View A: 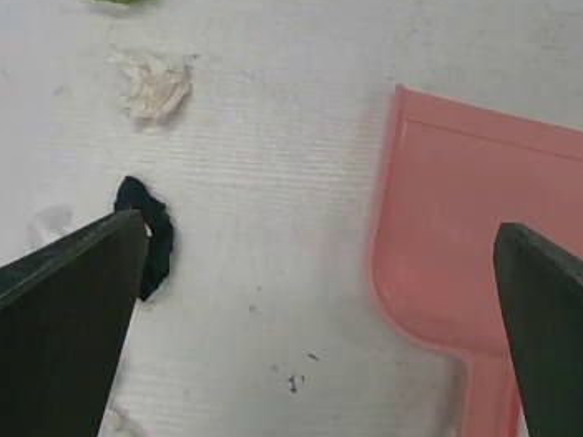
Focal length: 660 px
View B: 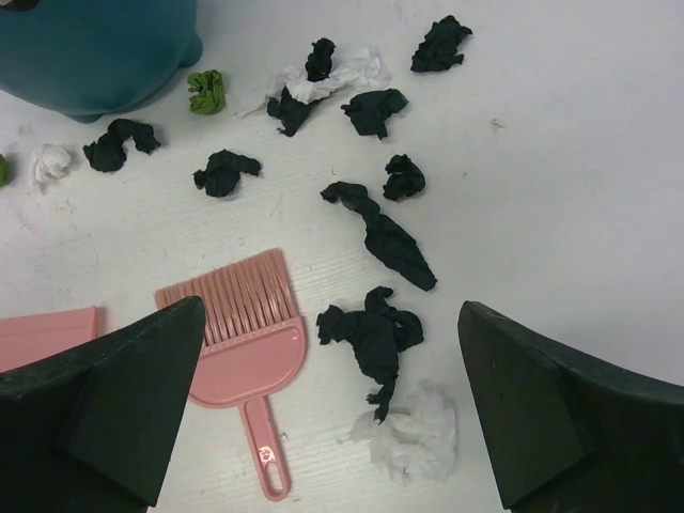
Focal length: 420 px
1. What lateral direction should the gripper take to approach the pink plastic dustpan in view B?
Left.
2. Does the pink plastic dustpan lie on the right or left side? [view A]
Right.
